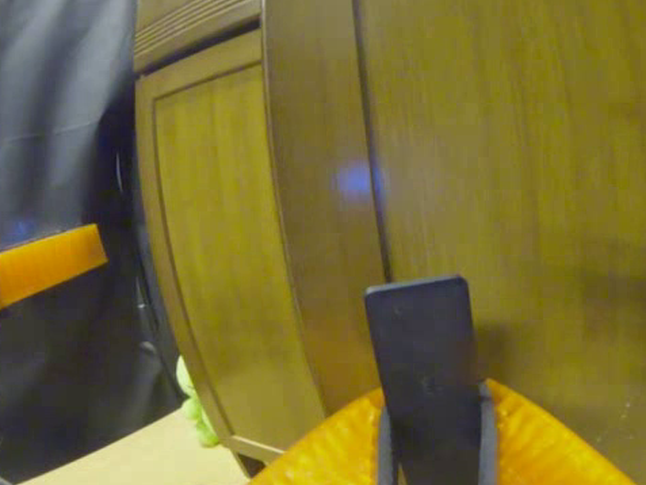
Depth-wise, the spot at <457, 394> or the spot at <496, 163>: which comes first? The closer one is the spot at <457, 394>.
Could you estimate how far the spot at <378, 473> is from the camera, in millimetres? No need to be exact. Approximately 93 millimeters.
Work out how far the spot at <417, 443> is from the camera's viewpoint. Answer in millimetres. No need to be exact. Looks like 126 millimeters.
